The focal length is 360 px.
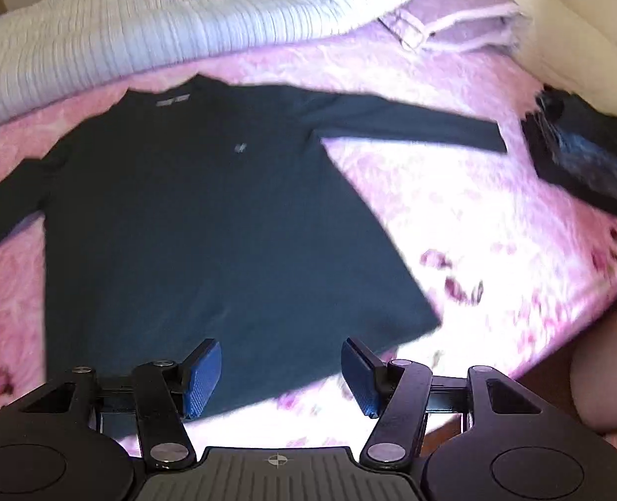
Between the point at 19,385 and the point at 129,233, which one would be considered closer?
the point at 19,385

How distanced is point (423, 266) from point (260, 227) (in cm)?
23.1

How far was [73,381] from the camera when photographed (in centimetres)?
7.2

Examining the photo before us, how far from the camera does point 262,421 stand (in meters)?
0.363

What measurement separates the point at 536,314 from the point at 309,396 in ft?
1.189

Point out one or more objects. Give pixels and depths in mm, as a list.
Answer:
- folded lilac blanket (452, 19): 738 mm

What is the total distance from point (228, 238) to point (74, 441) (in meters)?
0.438

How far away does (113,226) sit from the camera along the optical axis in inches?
18.35

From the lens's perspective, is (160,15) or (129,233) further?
(160,15)

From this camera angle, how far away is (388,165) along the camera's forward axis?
0.584 meters

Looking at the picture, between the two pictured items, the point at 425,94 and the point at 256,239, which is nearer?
the point at 256,239

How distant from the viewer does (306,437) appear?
0.358m

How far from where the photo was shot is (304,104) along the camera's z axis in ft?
2.134

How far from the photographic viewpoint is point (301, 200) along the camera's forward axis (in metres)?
0.530

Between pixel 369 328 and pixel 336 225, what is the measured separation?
0.156 meters

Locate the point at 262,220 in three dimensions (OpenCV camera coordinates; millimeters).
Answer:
(-64, -42, 503)

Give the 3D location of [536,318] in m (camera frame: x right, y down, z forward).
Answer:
(0.347, 0.099, 0.468)

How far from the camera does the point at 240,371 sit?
1.282ft
